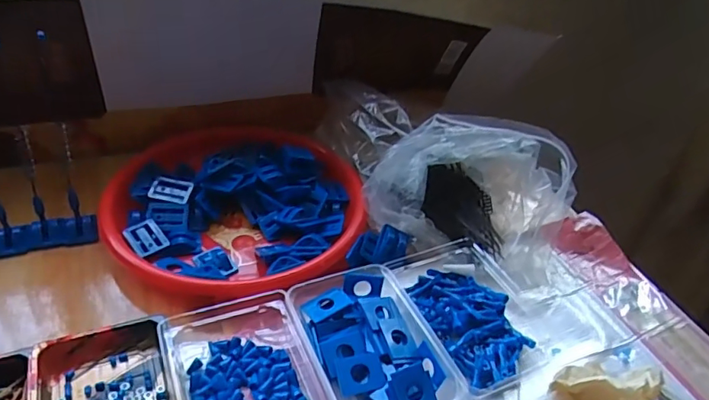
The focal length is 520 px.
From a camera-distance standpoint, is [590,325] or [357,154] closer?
[590,325]

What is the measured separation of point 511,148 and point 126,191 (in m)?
0.468

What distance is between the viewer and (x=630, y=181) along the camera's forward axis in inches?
57.79

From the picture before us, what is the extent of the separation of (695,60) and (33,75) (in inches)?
52.43

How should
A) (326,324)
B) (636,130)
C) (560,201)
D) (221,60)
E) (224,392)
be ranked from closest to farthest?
1. (224,392)
2. (326,324)
3. (560,201)
4. (221,60)
5. (636,130)

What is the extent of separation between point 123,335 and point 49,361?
0.062 m

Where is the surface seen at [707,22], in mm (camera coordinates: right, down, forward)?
(793, -398, 1173)

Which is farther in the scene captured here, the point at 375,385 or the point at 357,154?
the point at 357,154

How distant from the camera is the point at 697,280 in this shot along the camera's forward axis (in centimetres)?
151.0

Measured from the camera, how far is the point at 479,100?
3.389 ft

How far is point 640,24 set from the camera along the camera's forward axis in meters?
1.264

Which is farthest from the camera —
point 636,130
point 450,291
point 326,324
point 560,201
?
point 636,130

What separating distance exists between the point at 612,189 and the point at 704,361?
108.7 cm

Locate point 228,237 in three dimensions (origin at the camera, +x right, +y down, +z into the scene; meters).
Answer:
(-0.148, 0.044, 0.611)

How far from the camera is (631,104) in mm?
1372

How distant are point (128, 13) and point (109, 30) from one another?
32 millimetres

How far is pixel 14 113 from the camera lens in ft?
2.159

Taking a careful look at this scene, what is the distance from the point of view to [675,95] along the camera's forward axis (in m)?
1.281

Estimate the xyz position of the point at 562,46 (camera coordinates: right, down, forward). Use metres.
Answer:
(0.561, -0.415, 1.412)

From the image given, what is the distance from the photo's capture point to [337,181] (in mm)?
682

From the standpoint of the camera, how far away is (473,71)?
1018mm

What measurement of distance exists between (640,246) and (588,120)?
0.418 m
